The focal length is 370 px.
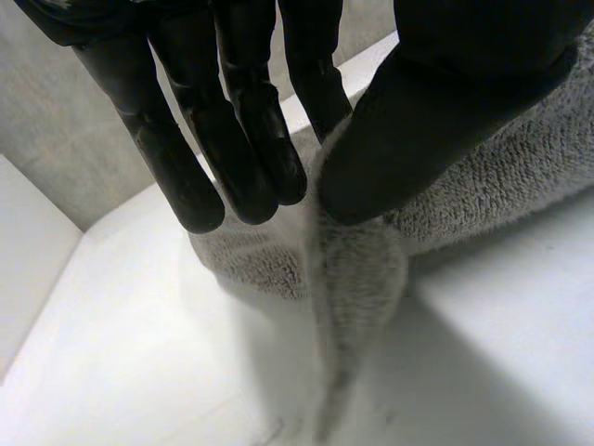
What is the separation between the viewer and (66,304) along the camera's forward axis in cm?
41.8

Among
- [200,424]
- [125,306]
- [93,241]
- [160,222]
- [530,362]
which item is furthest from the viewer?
[93,241]

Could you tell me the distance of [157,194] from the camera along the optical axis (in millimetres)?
583

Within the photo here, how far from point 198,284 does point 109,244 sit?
28.4 centimetres

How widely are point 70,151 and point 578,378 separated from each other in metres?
0.699

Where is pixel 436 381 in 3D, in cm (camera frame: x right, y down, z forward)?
(5.4, 6.1, 14.2)

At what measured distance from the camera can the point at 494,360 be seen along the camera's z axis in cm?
13.8

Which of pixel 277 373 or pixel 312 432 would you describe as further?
pixel 277 373

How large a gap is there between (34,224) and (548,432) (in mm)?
645

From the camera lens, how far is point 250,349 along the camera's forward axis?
0.205 m

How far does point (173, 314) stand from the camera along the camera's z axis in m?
0.277

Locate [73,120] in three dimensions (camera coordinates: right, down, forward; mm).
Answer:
(-364, -172, 586)

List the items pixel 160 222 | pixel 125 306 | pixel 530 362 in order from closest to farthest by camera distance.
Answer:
pixel 530 362, pixel 125 306, pixel 160 222

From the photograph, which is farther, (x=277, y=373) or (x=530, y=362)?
(x=277, y=373)

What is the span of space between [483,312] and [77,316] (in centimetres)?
38.1

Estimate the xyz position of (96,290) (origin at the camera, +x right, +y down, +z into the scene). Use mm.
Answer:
(-221, 71, 399)

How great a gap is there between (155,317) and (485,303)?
237 millimetres

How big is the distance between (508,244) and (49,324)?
0.447 metres

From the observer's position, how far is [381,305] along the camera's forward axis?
17.5cm

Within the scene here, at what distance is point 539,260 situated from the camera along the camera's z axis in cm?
16.0

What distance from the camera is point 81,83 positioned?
568mm

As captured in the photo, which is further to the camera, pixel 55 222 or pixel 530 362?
pixel 55 222

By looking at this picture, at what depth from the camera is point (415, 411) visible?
0.137m
